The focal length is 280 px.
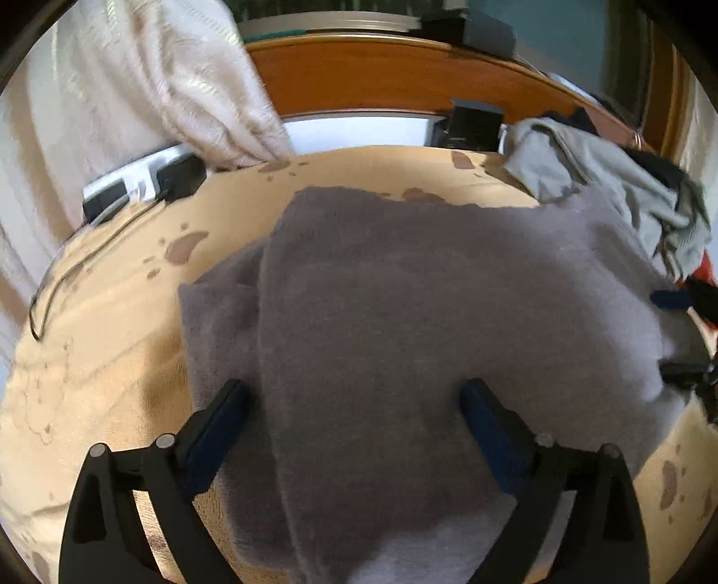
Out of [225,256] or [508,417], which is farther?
[225,256]

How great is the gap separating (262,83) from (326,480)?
37.2 centimetres

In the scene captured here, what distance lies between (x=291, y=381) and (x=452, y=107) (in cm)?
35.4

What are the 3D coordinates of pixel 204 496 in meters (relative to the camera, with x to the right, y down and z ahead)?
(-0.066, 0.084, 0.086)

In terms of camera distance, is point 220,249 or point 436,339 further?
point 220,249

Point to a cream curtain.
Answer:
(157, 90)

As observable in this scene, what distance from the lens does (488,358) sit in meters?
0.11

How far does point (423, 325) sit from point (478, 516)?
87 millimetres

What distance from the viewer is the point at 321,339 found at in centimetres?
11.3

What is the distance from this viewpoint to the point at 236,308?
0.13 metres

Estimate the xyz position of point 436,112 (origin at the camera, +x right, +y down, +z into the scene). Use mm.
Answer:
(114, -266, 298)

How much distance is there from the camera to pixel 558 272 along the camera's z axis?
0.15 meters

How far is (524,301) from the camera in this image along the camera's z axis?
132 mm

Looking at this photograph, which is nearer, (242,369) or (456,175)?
(242,369)

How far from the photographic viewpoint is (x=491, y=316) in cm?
12.4

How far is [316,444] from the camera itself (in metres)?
0.09

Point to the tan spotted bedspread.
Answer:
(103, 324)

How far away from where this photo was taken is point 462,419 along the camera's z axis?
98mm

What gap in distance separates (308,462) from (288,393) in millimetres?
27

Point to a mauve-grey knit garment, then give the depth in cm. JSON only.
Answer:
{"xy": [426, 314], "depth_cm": 12.5}

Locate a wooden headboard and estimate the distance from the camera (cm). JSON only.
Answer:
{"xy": [382, 76], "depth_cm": 25.0}
